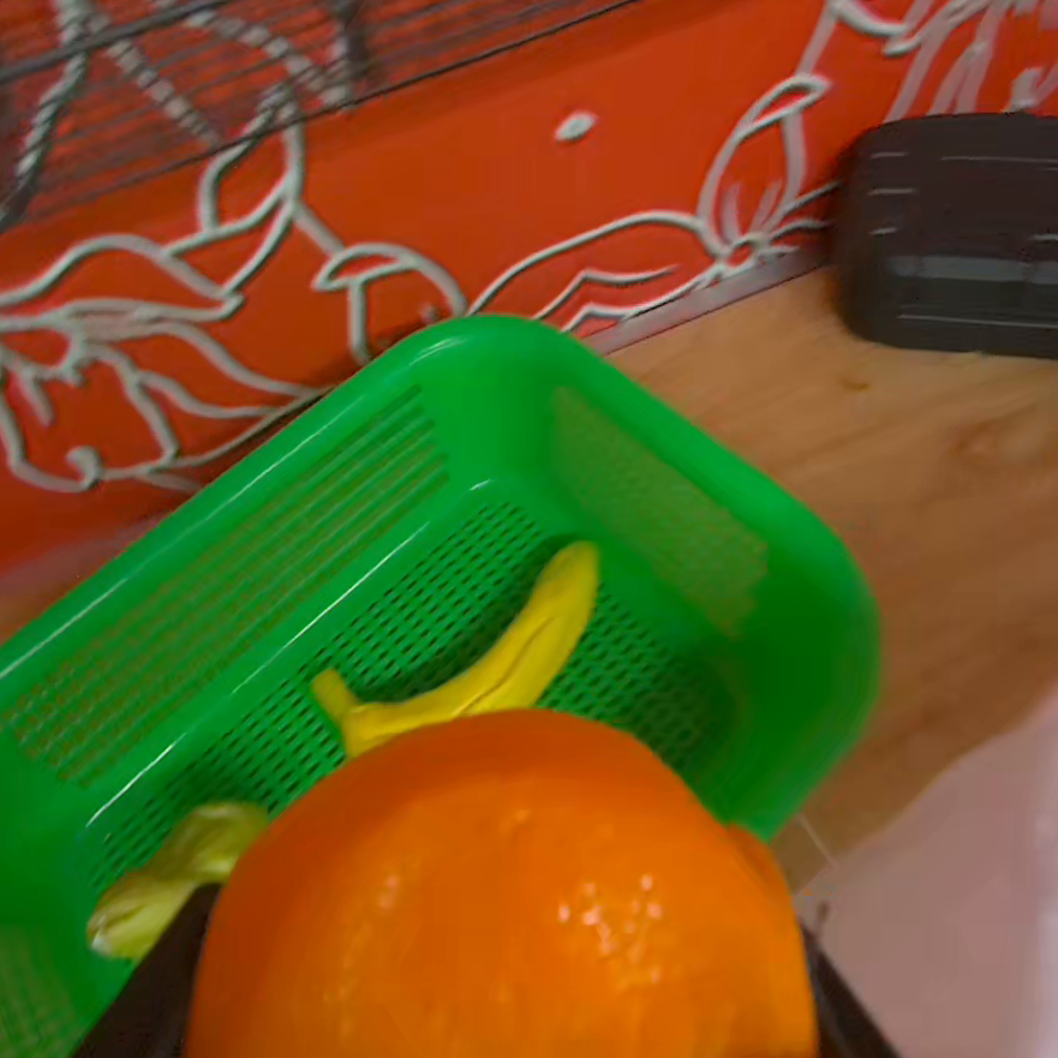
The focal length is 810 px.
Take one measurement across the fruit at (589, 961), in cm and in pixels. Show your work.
Actual span ≈ 5.6 cm
Edges: (199, 961), (804, 961)
Span in the image = 804 - 199 = 605 px
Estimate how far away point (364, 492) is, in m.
0.430
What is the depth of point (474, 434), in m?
0.451
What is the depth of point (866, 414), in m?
0.469
